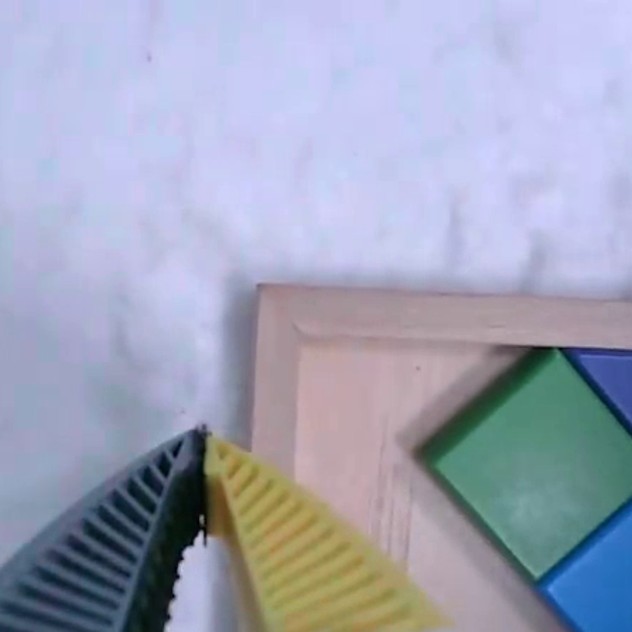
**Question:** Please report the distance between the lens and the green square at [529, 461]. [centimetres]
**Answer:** 11.9 centimetres

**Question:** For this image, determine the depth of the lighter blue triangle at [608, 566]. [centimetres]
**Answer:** 12.0 centimetres

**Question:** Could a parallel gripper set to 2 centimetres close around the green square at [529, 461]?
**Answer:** No

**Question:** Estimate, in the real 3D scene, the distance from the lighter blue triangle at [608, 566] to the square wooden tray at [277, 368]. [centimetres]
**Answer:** 7.2 centimetres

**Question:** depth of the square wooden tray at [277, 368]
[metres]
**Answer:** 0.118 metres

